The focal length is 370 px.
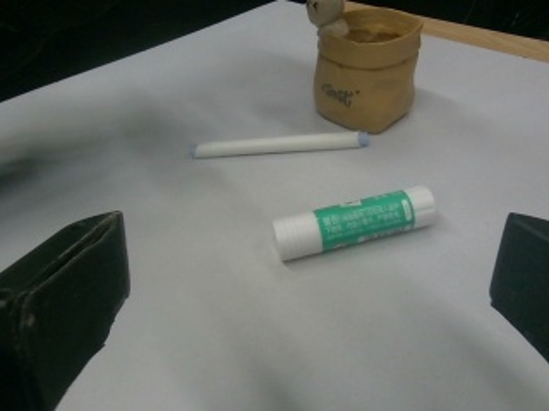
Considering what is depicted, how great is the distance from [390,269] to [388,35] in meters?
0.198

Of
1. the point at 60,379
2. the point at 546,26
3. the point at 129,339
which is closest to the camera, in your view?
the point at 60,379

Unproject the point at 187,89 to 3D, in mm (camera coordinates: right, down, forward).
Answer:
(-97, -130, 415)

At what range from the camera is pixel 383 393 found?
16.8 centimetres

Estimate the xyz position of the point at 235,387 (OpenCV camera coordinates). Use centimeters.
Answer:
(-1.8, 8.7, 17.8)

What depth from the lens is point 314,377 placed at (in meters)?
0.177

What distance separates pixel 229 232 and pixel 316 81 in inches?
6.13

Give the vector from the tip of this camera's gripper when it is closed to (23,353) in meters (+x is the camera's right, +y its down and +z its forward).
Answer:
(-0.045, 0.016, -0.058)

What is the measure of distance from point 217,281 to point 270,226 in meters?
0.052

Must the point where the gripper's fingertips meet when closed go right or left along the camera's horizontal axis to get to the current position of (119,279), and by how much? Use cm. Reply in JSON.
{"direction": "left", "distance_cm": 4.2}

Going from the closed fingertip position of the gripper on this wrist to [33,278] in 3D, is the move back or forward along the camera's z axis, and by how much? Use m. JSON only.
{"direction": "back", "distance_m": 0.052}

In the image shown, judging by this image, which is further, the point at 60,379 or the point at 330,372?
the point at 330,372

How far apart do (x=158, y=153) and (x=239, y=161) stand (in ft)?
0.257

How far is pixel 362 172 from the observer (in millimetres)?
278

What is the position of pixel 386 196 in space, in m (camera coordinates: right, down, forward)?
(0.066, -0.006, 0.222)

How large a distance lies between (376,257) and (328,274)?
0.101 ft

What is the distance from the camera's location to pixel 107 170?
32.2cm

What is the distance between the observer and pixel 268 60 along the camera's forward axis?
0.443 metres

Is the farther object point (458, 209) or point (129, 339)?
point (458, 209)

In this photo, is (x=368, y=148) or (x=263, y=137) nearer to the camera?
(x=368, y=148)

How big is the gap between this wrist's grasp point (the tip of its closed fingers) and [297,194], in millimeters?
158

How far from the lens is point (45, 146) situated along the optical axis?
366 millimetres

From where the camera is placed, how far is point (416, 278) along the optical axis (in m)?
0.208

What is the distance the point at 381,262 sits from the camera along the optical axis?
0.218 metres

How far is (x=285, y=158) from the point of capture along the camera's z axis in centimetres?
30.2

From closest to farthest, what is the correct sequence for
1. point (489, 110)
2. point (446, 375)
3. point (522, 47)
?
point (446, 375), point (489, 110), point (522, 47)

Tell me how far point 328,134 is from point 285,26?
29.4 centimetres
